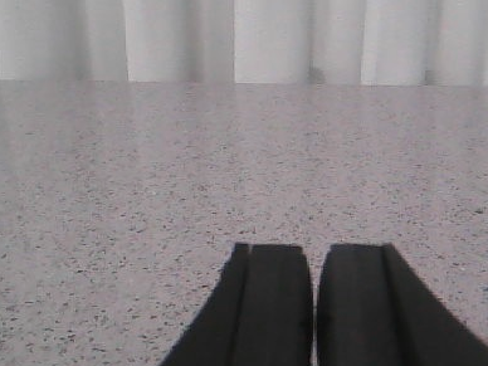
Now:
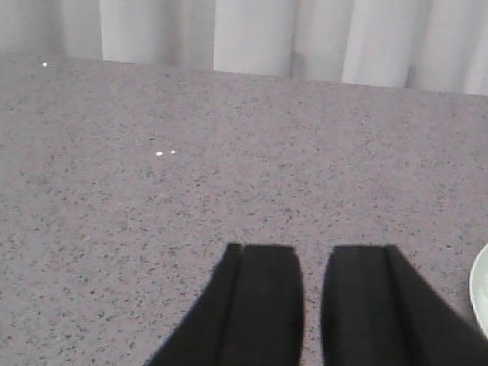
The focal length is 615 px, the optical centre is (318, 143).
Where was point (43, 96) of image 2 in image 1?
[71, 105]
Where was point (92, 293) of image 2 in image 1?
[122, 217]
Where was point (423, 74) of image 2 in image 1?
[440, 74]
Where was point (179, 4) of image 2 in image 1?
[199, 23]
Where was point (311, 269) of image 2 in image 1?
[345, 194]
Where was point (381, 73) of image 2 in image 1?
[399, 73]
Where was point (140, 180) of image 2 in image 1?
[167, 148]
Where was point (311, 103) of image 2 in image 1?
[332, 98]
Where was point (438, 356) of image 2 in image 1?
on the gripper
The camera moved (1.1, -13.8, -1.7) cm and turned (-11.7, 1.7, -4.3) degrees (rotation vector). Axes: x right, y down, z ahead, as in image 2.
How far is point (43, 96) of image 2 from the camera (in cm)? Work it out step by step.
Match in image 1: (71, 105)
Lens distortion: small
Without the rotation = (71, 105) rotated by (11.7, -1.7, 4.3) degrees = (48, -46)
Disparity in y = -46 - 96 = -142 px
Pixels from centre = -46 - 143 = -189 px
Depth = (focal length × move down - pixels from centre × move ahead) / disparity = (615 × (-13.8) - (-189) × (-1.7)) / (-142) = (-8487 - 321.3) / (-142) = -8808.3 / (-142) = 62.0 cm
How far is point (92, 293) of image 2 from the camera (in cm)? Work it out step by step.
Match in image 1: (122, 217)
Lens distortion: small
Without the rotation = (122, 217) rotated by (11.7, -1.7, 4.3) degrees = (102, 75)
Disparity in y = 75 - 293 = -218 px
Pixels from centre = 75 - 143 = -68 px
Depth = (focal length × move down - pixels from centre × move ahead) / disparity = (615 × (-13.8) - (-68) × (-1.7)) / (-218) = (-8487 - 115.6) / (-218) = -8602.6 / (-218) = 39.5 cm
